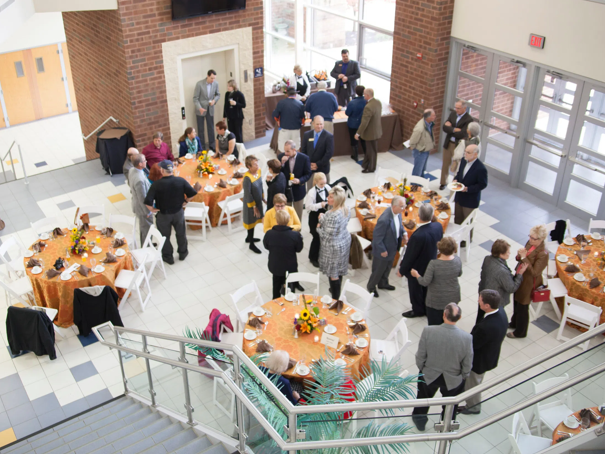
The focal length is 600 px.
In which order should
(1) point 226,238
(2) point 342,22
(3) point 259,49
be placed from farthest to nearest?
(2) point 342,22
(3) point 259,49
(1) point 226,238

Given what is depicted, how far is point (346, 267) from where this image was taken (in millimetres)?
7820

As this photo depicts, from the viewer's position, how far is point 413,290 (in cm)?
786

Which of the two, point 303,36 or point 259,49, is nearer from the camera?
point 259,49

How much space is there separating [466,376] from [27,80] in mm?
15564

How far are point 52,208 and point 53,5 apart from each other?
3620 mm

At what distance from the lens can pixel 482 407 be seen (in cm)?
399

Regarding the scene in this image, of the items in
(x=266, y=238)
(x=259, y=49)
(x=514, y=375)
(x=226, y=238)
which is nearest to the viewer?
(x=514, y=375)

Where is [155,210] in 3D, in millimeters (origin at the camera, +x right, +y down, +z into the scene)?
(-2194, -248, 8776)

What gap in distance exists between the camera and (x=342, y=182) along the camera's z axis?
903 cm

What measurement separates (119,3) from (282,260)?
6060mm

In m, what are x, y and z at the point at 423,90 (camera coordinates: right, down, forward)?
(2.42, -2.74, 12.07)

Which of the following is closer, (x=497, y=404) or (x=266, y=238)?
(x=497, y=404)

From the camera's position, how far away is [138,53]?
10916 millimetres

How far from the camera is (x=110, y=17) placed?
10.8 metres

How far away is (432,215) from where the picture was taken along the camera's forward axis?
7.11 meters

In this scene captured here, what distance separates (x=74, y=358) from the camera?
24.7 ft

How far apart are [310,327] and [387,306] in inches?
80.3

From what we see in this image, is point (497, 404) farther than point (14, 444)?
No

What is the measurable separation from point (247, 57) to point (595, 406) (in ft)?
33.3

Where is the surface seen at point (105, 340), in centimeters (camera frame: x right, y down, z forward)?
(-206, 119, 617)

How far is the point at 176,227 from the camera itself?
9031 millimetres

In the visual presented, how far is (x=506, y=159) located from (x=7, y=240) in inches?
356
